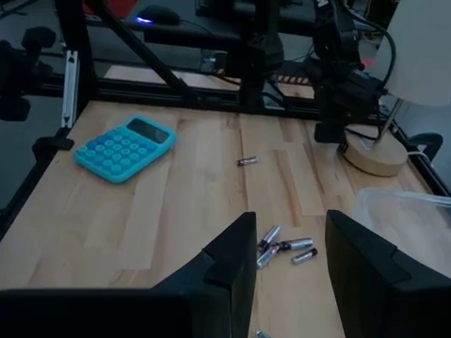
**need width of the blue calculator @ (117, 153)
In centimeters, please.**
16.1 centimeters

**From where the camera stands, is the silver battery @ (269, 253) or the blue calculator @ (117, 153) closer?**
The silver battery

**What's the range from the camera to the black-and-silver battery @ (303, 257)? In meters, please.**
0.447 meters

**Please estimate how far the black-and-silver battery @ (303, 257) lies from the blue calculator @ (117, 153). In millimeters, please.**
350 millimeters

